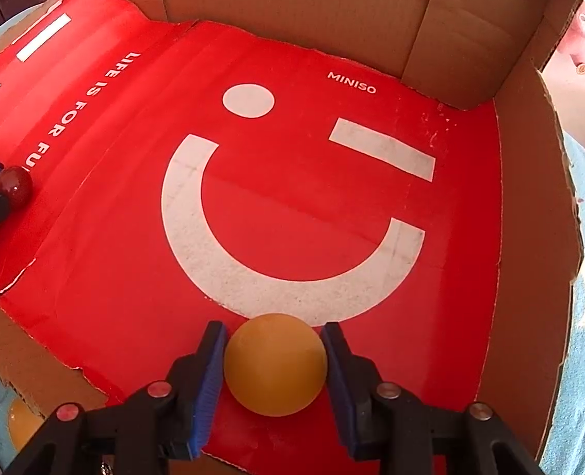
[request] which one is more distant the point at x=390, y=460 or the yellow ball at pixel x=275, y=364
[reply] The yellow ball at pixel x=275, y=364.
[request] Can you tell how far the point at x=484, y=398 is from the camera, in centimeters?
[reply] 8.6 cm.
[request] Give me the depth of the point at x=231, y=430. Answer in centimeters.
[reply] 10.5 cm.
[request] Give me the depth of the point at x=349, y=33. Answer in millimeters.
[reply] 188 mm.
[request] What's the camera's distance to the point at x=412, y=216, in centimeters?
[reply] 15.8 cm.
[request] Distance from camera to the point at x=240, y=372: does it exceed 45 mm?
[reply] Yes.
